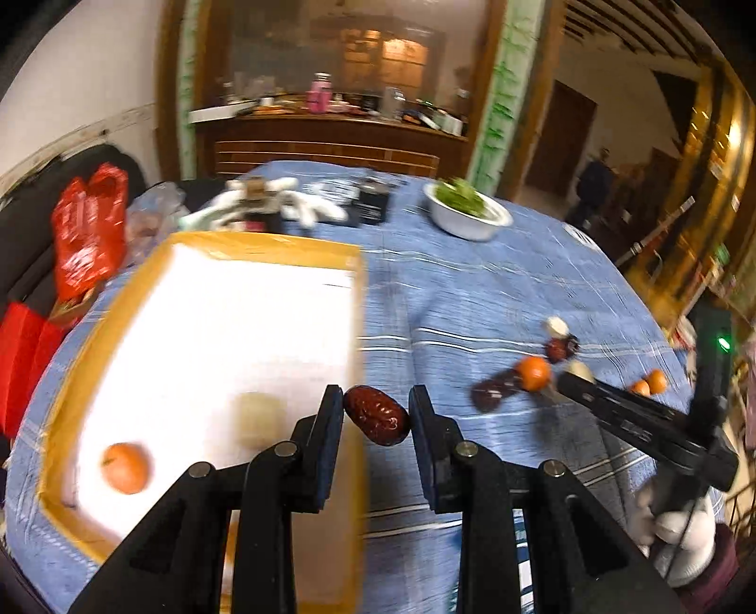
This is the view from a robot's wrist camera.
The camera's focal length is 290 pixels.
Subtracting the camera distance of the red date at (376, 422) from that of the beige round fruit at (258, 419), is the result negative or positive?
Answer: Positive
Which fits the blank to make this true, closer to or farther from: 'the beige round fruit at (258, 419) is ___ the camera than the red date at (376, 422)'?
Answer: Farther from
